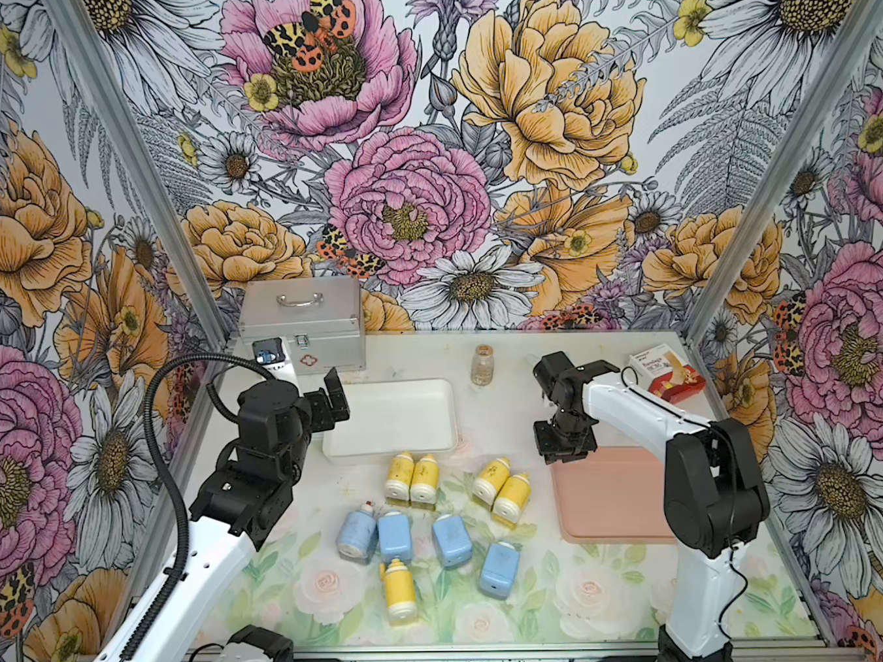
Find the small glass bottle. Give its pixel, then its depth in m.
(482, 365), 1.116 m
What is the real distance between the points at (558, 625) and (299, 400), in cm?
57.9
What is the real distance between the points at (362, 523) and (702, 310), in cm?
94.2
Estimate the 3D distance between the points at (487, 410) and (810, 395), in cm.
60.1
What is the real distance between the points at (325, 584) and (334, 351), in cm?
49.3
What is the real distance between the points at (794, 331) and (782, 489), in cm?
30.6
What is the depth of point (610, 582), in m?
0.86
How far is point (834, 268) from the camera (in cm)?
83.6
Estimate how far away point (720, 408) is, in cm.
116.0
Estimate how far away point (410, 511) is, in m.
0.94
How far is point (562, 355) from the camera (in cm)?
83.5
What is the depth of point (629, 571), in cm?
87.0
